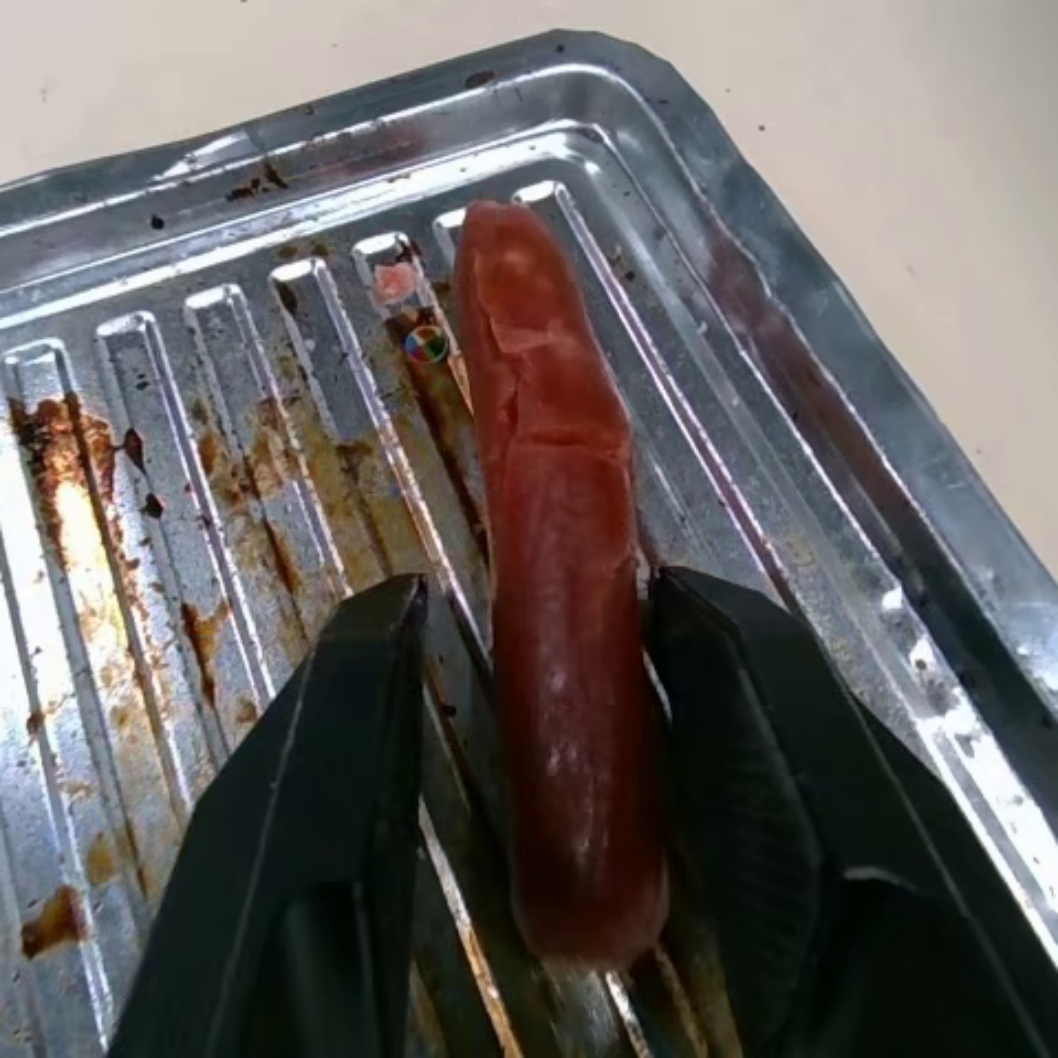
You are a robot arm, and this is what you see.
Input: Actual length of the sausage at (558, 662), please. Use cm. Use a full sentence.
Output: A ruler laid along the sausage at (558, 662) would read about 9.2 cm.
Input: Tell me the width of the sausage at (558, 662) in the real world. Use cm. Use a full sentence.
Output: To fit around the sausage at (558, 662), the fingers should spread 1.5 cm.
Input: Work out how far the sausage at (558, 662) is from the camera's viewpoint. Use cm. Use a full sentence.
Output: The estimated depth of the sausage at (558, 662) from the camera is 8.8 cm.
